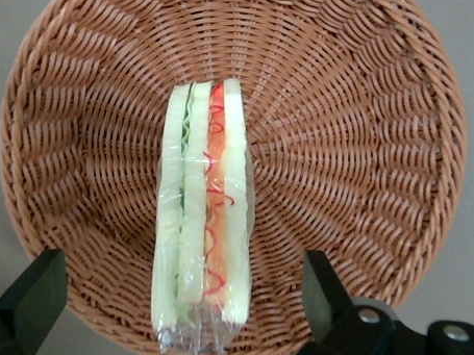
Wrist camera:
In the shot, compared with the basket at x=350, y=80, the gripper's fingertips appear lower.
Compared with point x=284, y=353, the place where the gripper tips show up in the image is higher.
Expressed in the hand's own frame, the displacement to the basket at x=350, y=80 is 10.7 cm right, 6.4 cm up and 13.4 cm forward.
